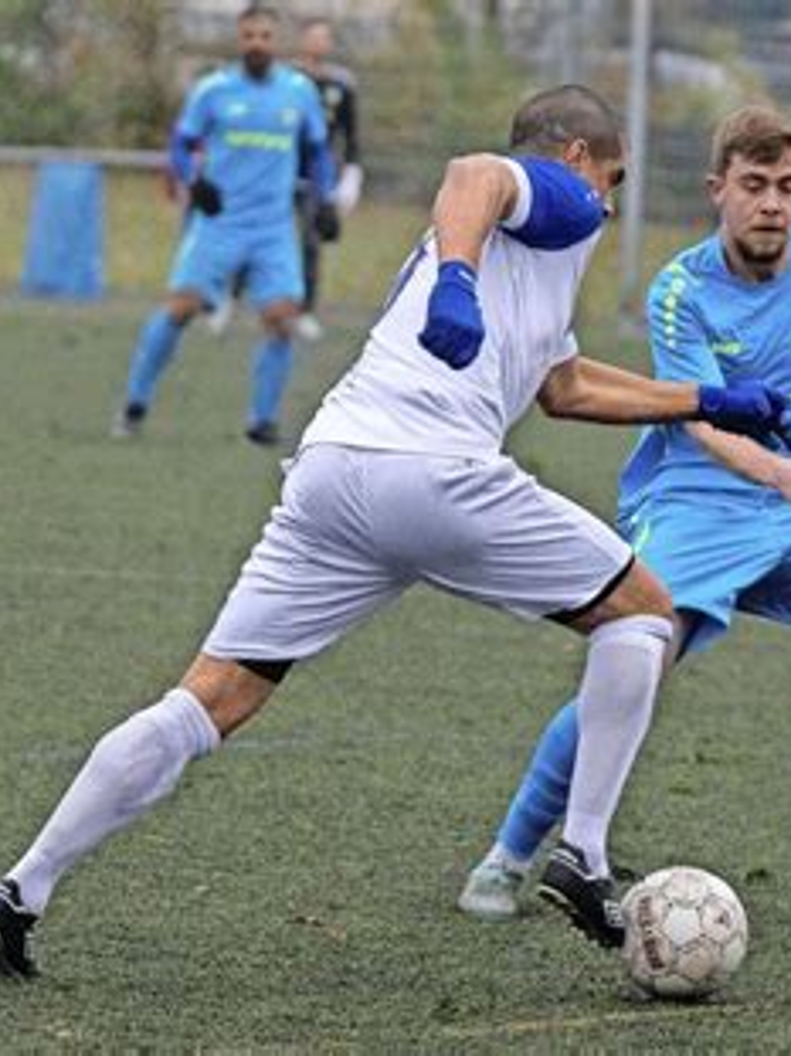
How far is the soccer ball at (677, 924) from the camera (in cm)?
1235.3
